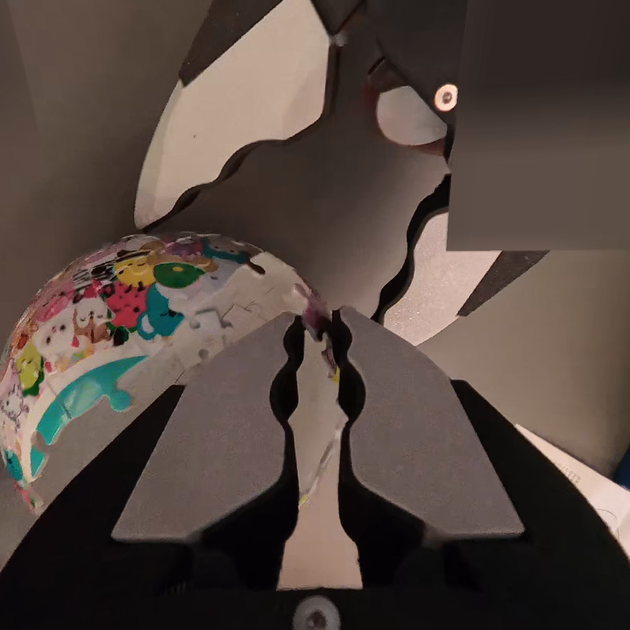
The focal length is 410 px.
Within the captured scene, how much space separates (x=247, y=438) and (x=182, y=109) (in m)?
0.095

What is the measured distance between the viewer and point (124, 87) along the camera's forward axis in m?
0.224

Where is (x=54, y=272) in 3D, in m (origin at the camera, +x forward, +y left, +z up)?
(0.228, 0.143, 0.022)

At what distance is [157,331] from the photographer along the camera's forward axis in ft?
0.367

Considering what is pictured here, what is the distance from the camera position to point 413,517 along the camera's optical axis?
6.4cm

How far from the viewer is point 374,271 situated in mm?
239

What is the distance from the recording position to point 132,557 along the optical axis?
6.0 centimetres

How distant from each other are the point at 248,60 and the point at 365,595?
0.121 meters

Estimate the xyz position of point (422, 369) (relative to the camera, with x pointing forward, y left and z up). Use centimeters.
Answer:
(9.9, -2.6, -1.4)

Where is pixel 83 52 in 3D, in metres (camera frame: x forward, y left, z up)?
(0.221, 0.119, 0.133)

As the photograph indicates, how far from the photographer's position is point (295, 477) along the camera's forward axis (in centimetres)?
7.5

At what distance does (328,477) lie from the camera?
0.248 m

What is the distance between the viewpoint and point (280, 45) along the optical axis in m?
0.108

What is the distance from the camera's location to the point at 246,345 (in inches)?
4.32
